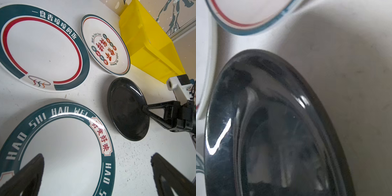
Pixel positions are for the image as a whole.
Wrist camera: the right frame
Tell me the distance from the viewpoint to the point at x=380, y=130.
The depth is 11.3 centimetres.
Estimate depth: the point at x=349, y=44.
It's about 12.6 centimetres away.
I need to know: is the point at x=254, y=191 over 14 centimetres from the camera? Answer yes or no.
Yes.
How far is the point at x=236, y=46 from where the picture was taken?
Roughly 24.1 centimetres.
